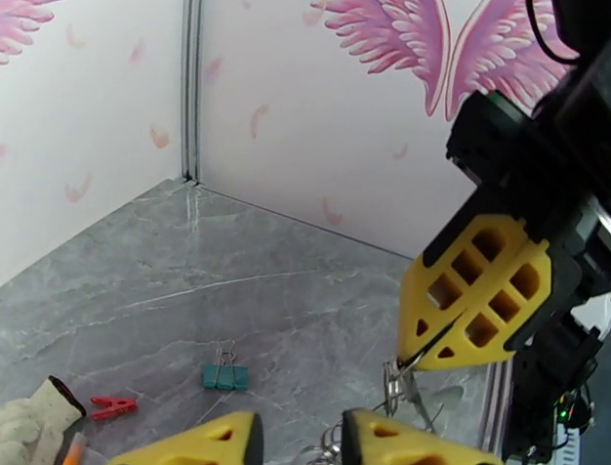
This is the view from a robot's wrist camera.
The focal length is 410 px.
### Is the gap between the camera and point (35,400) smaller than 90 cm? Return a boolean.
True

### How far away from the viewer does the teal binder clip at (220,374) sit?
About 44.9 cm

### Camera distance of point (257,15)?
About 71.8 cm

### How far into the scene is point (61,271), counting from the camera?
About 57.6 cm

### Point (215,30) farther than point (296,432) by?
About 36.6 cm

### Estimate the distance between the camera and point (208,256).
About 65.5 cm

### Compute the norm of the vector from point (215,30) to point (257,15).
About 10.9 cm

### How far from the camera would you say point (179,244) is?
About 67.5 cm

